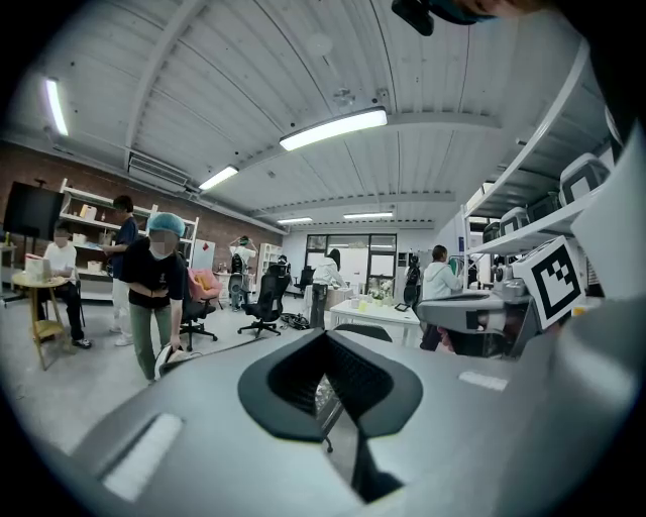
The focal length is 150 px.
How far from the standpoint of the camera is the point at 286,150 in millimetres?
1871

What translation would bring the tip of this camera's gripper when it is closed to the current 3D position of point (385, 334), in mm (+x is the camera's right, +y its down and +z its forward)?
(374, 424, 705)

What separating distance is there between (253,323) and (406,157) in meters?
3.664

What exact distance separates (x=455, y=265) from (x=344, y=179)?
13.032 feet

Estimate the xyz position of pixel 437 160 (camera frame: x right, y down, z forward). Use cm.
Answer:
(183.2, -150.3, 182.5)

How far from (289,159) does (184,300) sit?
101.50 inches

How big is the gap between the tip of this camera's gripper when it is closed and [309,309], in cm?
301.1

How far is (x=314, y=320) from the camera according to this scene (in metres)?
2.495

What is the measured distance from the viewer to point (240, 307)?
10.762ft

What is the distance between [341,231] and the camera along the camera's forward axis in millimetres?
4988

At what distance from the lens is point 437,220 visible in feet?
12.907

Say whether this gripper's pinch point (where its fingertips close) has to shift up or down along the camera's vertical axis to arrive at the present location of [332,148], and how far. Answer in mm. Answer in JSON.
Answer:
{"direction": "up", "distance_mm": 1663}

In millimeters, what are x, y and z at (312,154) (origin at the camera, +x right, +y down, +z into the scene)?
(-143, -1626, 2211)

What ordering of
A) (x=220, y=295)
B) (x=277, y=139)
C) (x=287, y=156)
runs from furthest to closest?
(x=220, y=295)
(x=287, y=156)
(x=277, y=139)

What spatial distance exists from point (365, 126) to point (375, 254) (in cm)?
388.4

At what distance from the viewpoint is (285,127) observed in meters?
1.657

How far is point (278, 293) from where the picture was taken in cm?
214.8

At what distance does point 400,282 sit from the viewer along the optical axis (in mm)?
4234

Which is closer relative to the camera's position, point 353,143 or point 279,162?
point 353,143

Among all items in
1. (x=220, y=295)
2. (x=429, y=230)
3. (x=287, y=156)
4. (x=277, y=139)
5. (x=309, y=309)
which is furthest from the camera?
(x=429, y=230)

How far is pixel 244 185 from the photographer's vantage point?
3203 millimetres

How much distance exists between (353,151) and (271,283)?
230.9cm

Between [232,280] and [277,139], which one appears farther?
[232,280]

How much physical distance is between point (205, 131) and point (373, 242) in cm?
484.5

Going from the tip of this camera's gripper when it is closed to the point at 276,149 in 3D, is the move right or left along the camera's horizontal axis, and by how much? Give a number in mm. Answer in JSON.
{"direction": "left", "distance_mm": 687}

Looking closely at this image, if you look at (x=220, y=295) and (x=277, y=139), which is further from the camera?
(x=220, y=295)

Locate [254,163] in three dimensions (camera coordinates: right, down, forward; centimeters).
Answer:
(-108.0, -150.2, 215.0)
